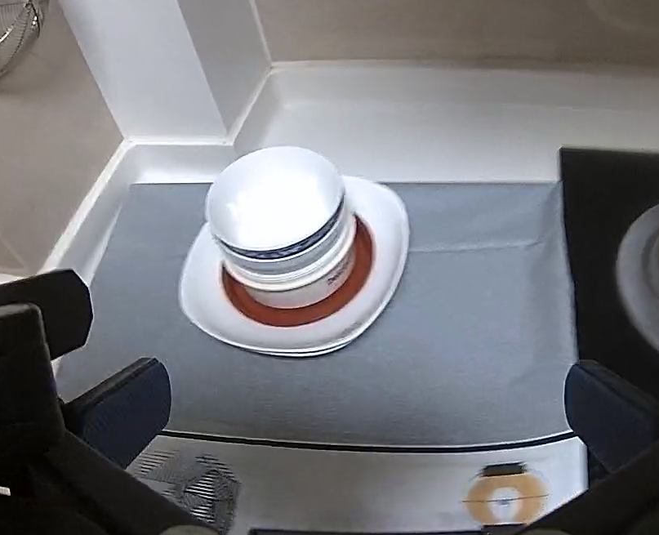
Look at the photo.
1. Please determine how far apart pixel (478, 221) and the white plate at pixel (382, 229) are.
[1] 51 millimetres [2] 98 millimetres [3] 186 millimetres [4] 354 millimetres
[2] 98 millimetres
2. What distance is there between pixel (515, 219) and pixel (268, 492)?
[1] 218 millimetres [2] 345 millimetres
[2] 345 millimetres
3. What is the Euclidean distance between pixel (100, 87) and pixel (389, 242)?
[1] 378 millimetres [2] 251 millimetres
[1] 378 millimetres
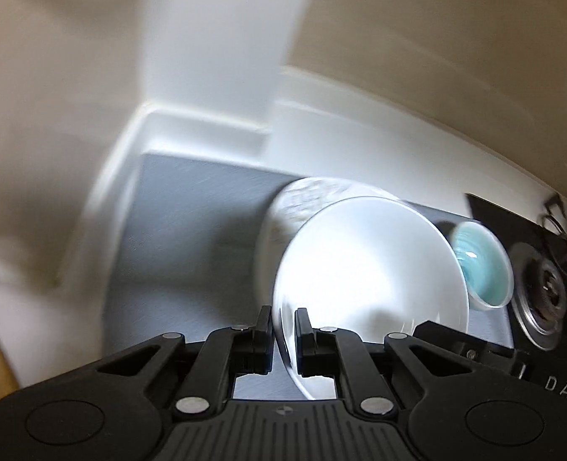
4. Please determine how far apart pixel (543, 143) and the white bowl at pixel (368, 270) are.
[1] 570 millimetres [2] 291 millimetres
[1] 570 millimetres
5. What distance is there between pixel (133, 249) and the stove burner at pixel (544, 291)?
[1] 397 millimetres [2] 580 millimetres [3] 272 millimetres
[2] 580 millimetres
6. What is the Euclidean distance between pixel (271, 86) and pixel (473, 296)?
[1] 323 millimetres [2] 210 millimetres [3] 497 millimetres
[1] 323 millimetres
